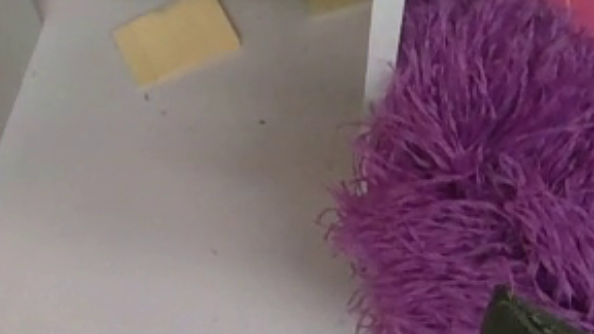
If this photo were mirrored side-to-side, on which side of centre would the yellow note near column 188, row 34 be: right or left?
Answer: Right
If the camera pans right, will the yellow note drift toward the middle of the frame?
Answer: No
